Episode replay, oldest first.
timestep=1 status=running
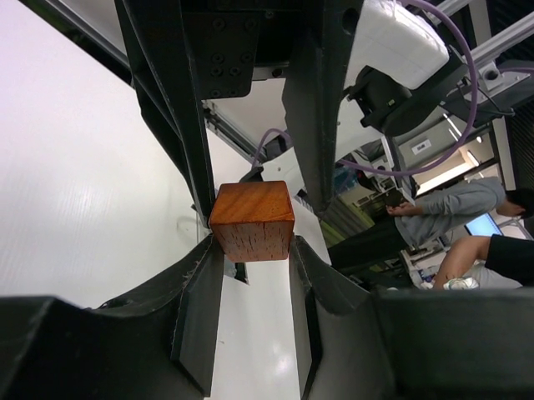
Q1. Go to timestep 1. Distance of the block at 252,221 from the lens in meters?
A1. 0.121

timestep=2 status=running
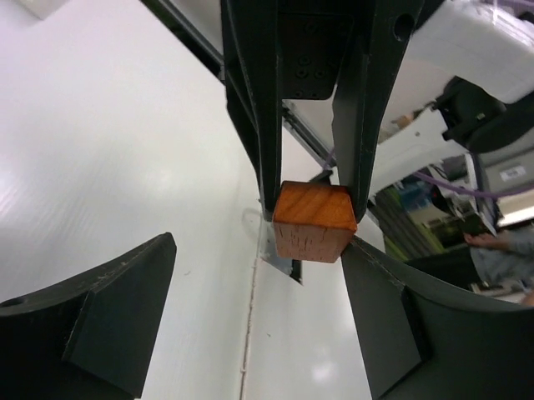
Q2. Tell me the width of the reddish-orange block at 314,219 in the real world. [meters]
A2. 0.030

